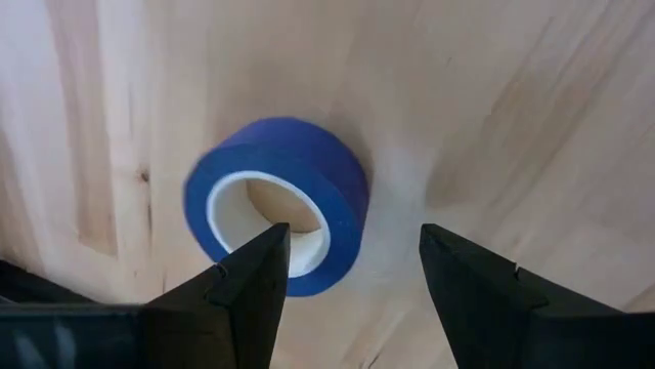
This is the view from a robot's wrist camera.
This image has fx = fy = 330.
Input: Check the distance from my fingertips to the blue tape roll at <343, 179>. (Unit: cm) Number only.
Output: 2.3
